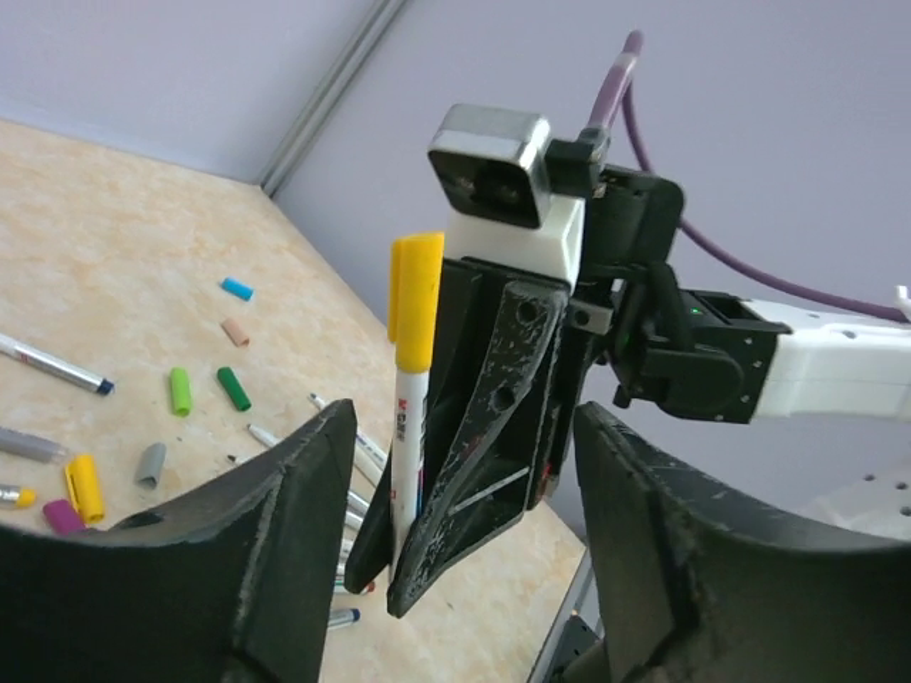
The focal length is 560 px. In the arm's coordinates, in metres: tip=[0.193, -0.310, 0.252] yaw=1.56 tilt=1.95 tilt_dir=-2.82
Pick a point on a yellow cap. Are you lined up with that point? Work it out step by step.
Yellow cap: at (416, 273)
Going straight down, the gripper lands: below the image
Gap right in the image ≈ -0.033 m
Gap up in the image ≈ 0.001 m
Image right, in the arm's axes = (cos(yaw), sin(yaw)) = (cos(1.56), sin(1.56)) = (0.011, 1.000)
Image up, in the arm's axes = (-sin(yaw), cos(yaw)) = (-1.000, 0.011)
Move = gap right · image right + gap up · image up = -0.033 · (0.011, 1.000) + 0.001 · (-1.000, 0.011) = (-0.001, -0.033) m
Target = tip + move = (0.193, -0.310) + (-0.001, -0.033) = (0.192, -0.343) m
Length of the move = √((-0.001)² + (-0.033)²) = 0.033 m
Lined up (within 0.02 m)? 0.033 ≥ 0.02, so no
